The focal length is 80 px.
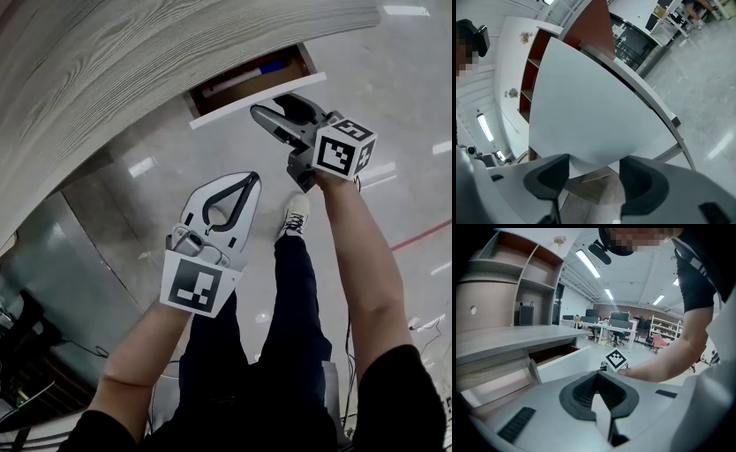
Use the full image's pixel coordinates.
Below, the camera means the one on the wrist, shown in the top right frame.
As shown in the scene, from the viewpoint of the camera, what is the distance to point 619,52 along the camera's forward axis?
7.843 ft

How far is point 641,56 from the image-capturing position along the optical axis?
2.256 m

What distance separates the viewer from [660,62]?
1.679 metres

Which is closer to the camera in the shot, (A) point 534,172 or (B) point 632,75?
(A) point 534,172

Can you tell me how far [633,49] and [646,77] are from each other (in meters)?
1.137

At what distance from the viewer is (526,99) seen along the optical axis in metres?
0.683

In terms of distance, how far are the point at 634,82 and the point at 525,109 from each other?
3.494 feet

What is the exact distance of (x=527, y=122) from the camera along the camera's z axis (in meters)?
0.695

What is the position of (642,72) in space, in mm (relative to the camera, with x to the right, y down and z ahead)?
(1437, -1223, 2235)

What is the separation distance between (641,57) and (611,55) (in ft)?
9.430

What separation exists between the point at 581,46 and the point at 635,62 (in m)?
3.073

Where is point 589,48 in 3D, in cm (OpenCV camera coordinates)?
(-0.9, -10.1, 11.3)

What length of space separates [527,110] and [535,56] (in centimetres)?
60.6

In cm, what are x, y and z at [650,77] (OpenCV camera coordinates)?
(132.7, -84.4, 172.4)

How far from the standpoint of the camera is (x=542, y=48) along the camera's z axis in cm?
47.1

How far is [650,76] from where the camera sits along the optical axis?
178.8 cm

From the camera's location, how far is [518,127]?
1.171 metres

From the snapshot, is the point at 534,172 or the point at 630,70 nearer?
the point at 534,172

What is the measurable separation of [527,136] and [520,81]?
0.943 meters

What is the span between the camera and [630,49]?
225.3 cm
